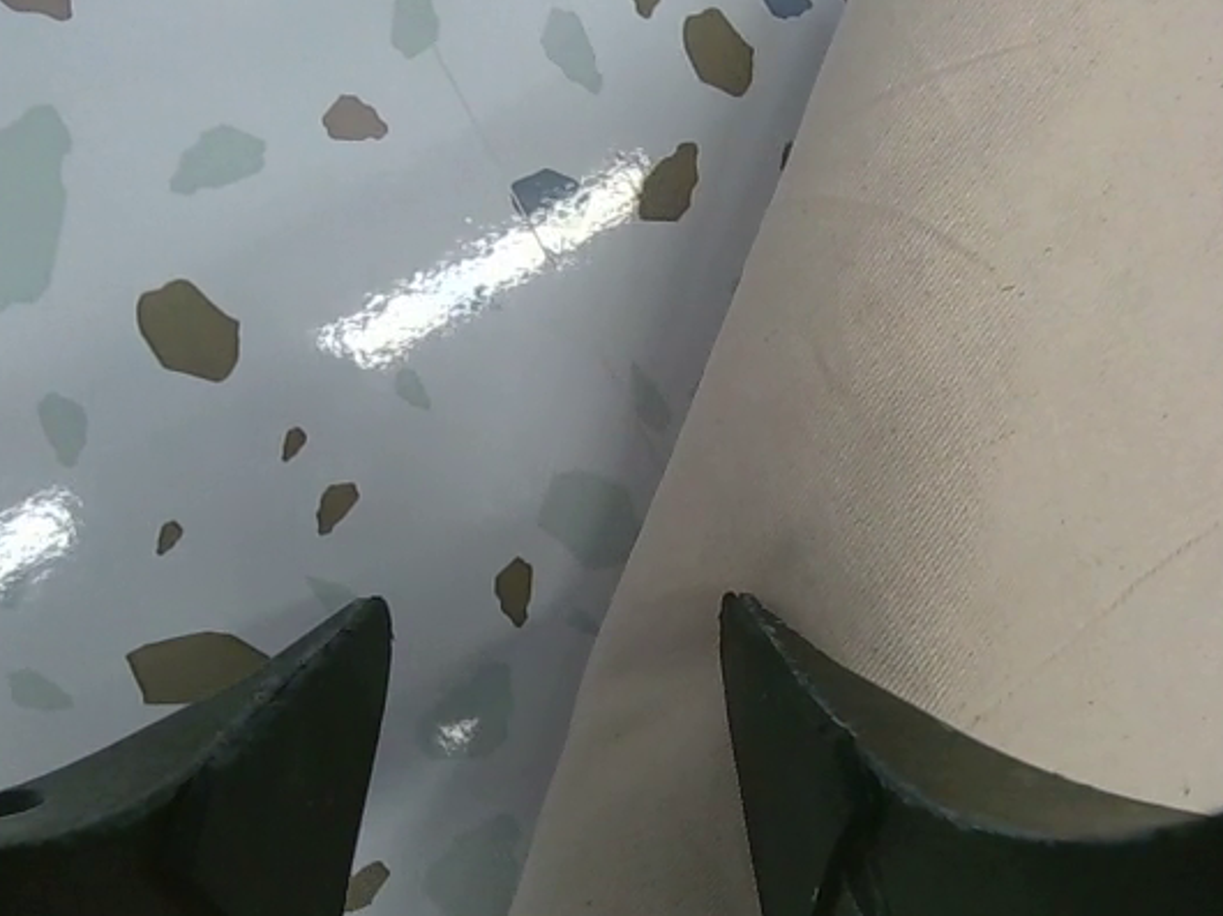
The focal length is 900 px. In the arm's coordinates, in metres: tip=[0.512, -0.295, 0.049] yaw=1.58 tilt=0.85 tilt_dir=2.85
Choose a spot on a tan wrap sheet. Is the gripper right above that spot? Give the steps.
Tan wrap sheet: pixel (1004, 439)
Where the gripper would land: (512, 575)
Gap right in the picture ≈ 0.063 m
Gap up in the picture ≈ 0.027 m
Picture right, in the arm's axes = (cos(yaw), sin(yaw)) = (cos(1.58), sin(1.58)) = (-0.009, 1.000)
Picture up, in the arm's axes = (-sin(yaw), cos(yaw)) = (-1.000, -0.009)
Move = gap right × picture right + gap up × picture up = 0.063 × (-0.009, 1.000) + 0.027 × (-1.000, -0.009) = (-0.028, 0.063) m
Goal = tip + move = (0.512, -0.295) + (-0.028, 0.063) = (0.484, -0.232) m
Distance to move = √((-0.028)² + 0.063²) = 0.069 m
Lined up (within 0.02 m)? 0.069 ≥ 0.02, so no
